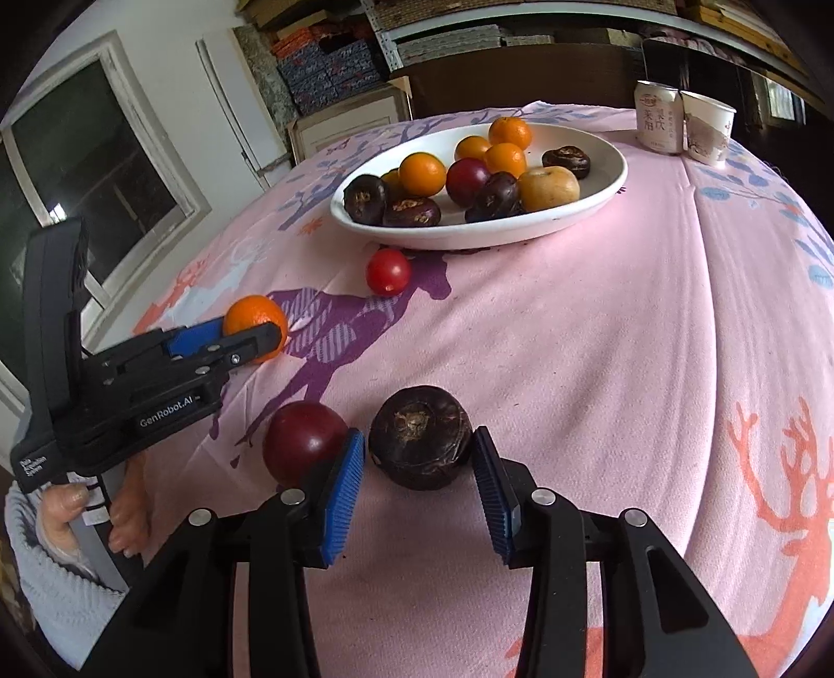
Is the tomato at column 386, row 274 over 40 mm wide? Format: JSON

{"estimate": false}

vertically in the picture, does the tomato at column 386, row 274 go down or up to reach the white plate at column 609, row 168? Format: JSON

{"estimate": "up"}

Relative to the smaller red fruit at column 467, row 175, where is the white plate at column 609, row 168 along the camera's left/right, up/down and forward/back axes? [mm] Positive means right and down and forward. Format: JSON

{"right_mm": 116, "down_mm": -19, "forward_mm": -14}

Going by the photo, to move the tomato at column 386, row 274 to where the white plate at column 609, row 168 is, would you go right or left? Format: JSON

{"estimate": "right"}

